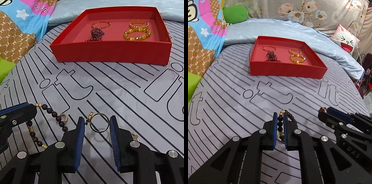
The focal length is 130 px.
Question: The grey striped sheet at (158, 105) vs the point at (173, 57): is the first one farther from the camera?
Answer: nope

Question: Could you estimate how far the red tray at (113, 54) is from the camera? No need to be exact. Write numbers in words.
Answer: nine inches

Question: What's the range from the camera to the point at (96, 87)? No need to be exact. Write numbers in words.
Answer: eight inches

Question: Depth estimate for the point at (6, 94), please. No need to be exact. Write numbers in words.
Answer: eleven inches

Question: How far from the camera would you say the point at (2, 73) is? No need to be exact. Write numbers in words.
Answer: thirteen inches

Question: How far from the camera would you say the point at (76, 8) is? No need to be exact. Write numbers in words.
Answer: seventeen inches

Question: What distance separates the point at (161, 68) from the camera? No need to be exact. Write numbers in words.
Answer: eight inches

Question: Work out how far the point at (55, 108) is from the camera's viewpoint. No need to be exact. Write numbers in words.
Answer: eight inches

